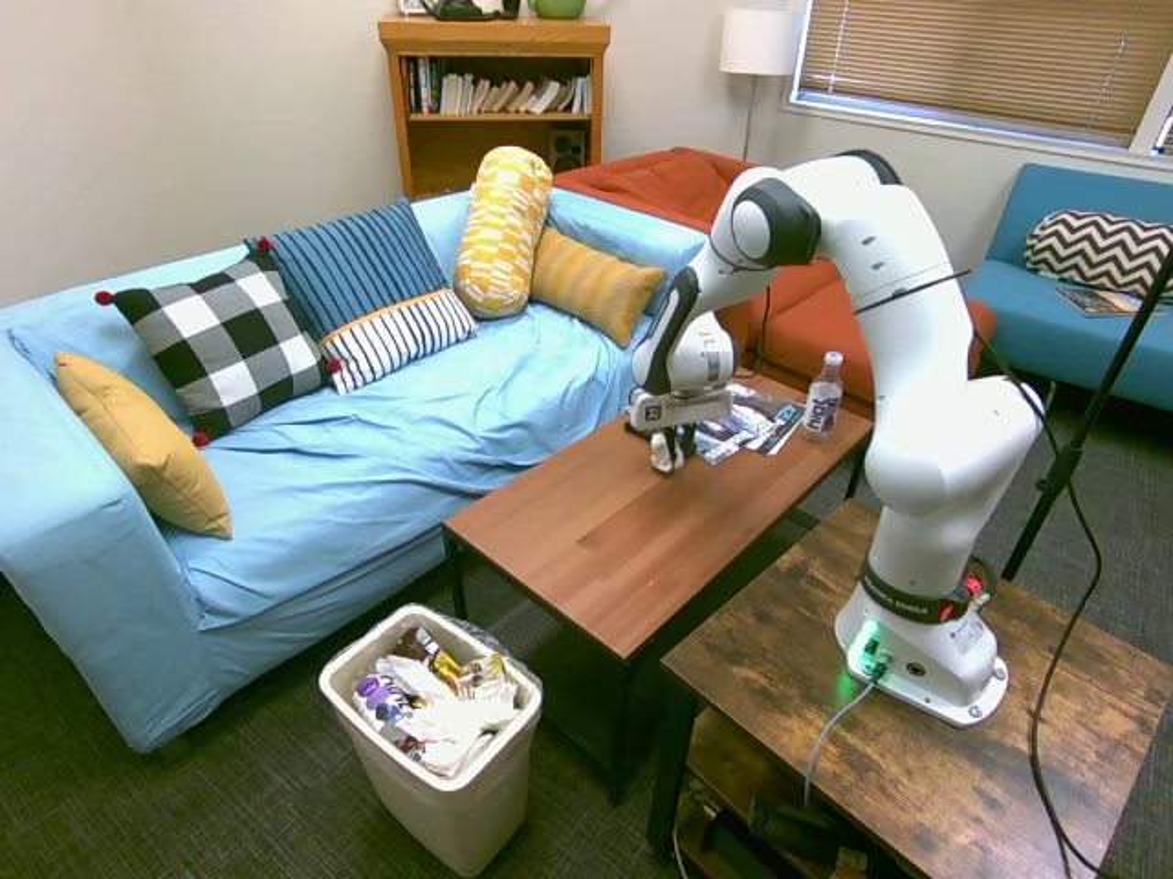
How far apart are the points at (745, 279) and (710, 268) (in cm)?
5.4
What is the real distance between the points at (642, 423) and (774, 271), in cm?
43.6
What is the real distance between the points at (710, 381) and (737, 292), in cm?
20.7
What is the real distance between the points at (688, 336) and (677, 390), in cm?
11.6
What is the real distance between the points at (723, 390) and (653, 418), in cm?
14.0
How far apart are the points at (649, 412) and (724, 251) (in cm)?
41.4
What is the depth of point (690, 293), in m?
1.062
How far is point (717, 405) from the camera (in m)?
1.391
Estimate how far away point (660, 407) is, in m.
1.365
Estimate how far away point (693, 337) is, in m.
1.211
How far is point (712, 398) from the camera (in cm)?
138.2
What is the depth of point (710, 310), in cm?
107.2
